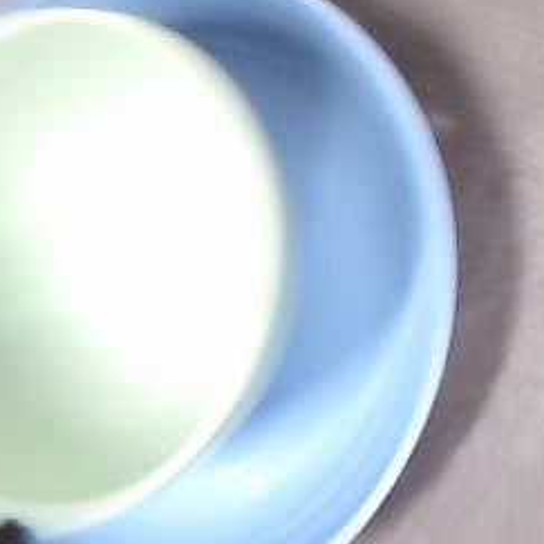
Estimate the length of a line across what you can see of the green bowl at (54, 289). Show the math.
Actual size ≈ 12.9 cm
Edges: (40, 528), (69, 10)
Size in the image = √((69 − 40)² + (528 − 10)²) = 519 px
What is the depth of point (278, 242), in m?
0.232
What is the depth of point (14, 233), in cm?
30.6
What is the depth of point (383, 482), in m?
0.250
